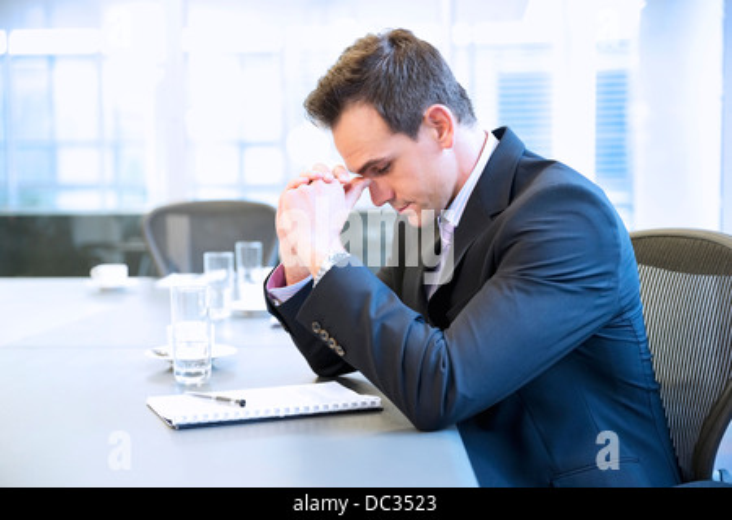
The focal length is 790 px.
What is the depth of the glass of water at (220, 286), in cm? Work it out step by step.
Edge pixels: (218, 251), (218, 320)
Actual size across the line of sight ≈ 20.2 cm
Apparent size = 320 - 251 = 69 px
Distance = focal length * actual size / apparent size = 790 * 20.2 / 69 = 231.3 cm
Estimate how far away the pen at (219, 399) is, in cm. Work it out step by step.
Edge pixels: (186, 392), (245, 405)
Actual size across the line of sight ≈ 9.3 cm
Apparent size = sqrt((245 - 186)^2 + (405 - 392)^2) = 60 px
Distance = focal length * actual size / apparent size = 790 * 9.3 / 60 = 122.5 cm
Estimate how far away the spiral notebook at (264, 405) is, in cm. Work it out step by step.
Edge pixels: (155, 414), (373, 395)
Actual size across the line of sight ≈ 33.4 cm
Apparent size = sqrt((373 - 155)^2 + (414 - 395)^2) = 219 px
Distance = focal length * actual size / apparent size = 790 * 33.4 / 219 = 120.5 cm
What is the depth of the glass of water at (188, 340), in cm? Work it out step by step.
Edge pixels: (190, 282), (192, 385)
Actual size across the line of sight ≈ 19.1 cm
Apparent size = sqrt((192 - 190)^2 + (385 - 282)^2) = 103 px
Distance = focal length * actual size / apparent size = 790 * 19.1 / 103 = 146.5 cm
